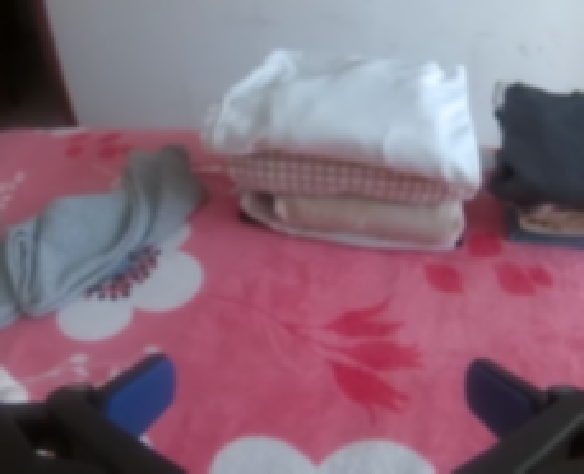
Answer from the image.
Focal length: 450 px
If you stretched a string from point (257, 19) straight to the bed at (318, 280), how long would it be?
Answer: Roughly 109.4 centimetres.
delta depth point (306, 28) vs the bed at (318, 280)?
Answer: Roughly 78.9 centimetres.
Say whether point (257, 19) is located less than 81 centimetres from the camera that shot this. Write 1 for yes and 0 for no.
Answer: 0
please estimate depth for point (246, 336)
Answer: Roughly 46.4 centimetres.
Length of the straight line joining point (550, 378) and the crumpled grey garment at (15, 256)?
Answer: Roughly 62.2 centimetres.
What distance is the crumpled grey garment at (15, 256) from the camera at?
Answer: Roughly 49.4 centimetres.
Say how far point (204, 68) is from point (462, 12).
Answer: Roughly 85.2 centimetres.
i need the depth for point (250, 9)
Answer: Roughly 130.2 centimetres.
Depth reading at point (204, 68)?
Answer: Roughly 147.4 centimetres.
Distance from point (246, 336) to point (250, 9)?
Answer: Roughly 116.9 centimetres.
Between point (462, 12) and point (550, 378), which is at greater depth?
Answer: Point (462, 12).
